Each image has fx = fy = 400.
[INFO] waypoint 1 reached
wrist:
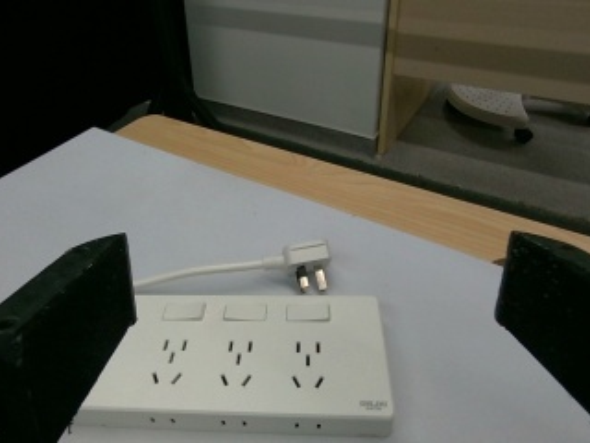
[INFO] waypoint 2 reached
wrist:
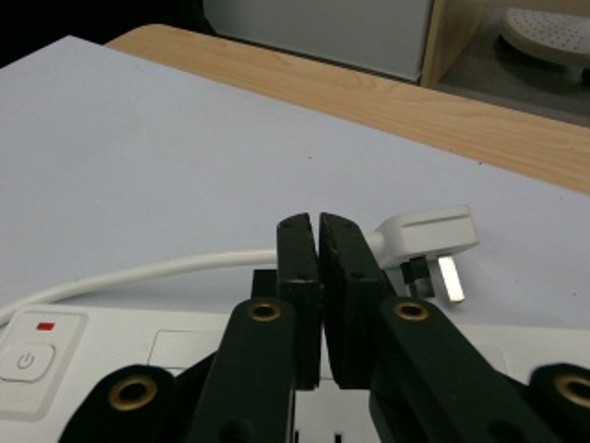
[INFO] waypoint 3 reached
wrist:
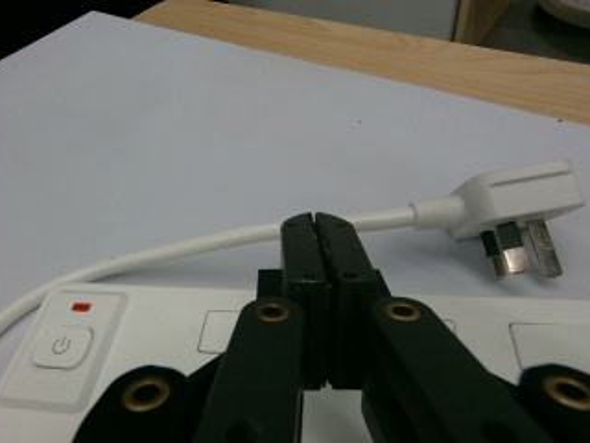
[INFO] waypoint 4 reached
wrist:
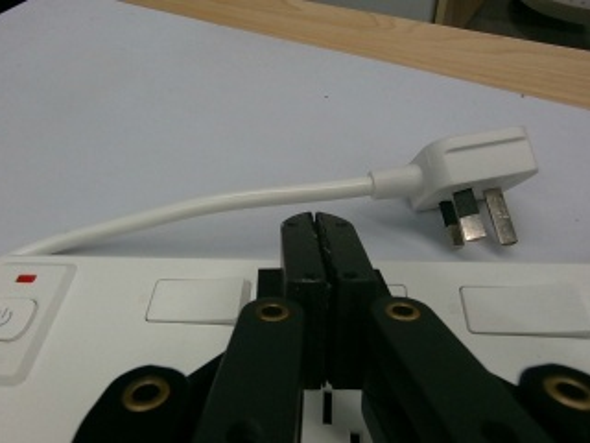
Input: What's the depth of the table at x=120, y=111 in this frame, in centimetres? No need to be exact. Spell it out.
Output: Twenty-two centimetres
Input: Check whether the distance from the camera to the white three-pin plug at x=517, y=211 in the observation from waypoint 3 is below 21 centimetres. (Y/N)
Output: Y
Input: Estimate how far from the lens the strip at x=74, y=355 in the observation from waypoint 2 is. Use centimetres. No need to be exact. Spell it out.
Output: Fourteen centimetres
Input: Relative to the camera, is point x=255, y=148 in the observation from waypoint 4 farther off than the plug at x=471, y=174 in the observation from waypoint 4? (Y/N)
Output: Y
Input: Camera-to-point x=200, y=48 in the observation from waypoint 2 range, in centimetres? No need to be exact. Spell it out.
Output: Forty centimetres
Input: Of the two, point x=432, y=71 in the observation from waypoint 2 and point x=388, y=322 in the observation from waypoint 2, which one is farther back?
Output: Point x=432, y=71 in the observation from waypoint 2
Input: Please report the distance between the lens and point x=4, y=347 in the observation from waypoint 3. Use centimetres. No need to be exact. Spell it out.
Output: Fifteen centimetres
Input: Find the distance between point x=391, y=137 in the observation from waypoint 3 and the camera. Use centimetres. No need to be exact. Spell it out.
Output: Twenty-one centimetres
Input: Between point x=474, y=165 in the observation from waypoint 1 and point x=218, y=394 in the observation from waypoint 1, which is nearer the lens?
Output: Point x=218, y=394 in the observation from waypoint 1
